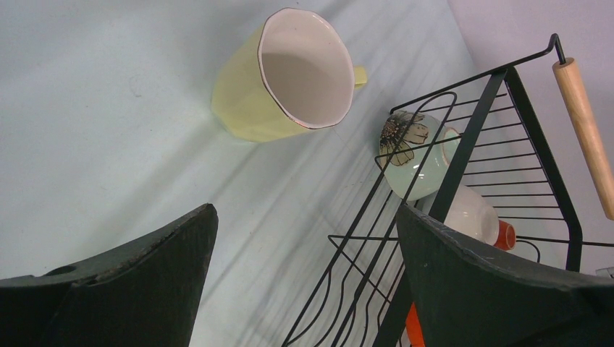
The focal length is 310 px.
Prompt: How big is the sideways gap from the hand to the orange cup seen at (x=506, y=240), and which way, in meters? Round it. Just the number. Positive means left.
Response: -0.29

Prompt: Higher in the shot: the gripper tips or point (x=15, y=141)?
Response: point (x=15, y=141)

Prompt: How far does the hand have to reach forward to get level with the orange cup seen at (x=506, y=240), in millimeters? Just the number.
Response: 132

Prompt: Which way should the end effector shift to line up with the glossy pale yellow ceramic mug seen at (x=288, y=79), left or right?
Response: left

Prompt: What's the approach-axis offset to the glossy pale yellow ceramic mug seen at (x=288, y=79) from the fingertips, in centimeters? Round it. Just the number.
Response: 15

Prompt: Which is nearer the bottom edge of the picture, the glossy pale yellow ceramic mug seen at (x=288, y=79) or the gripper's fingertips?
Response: the gripper's fingertips

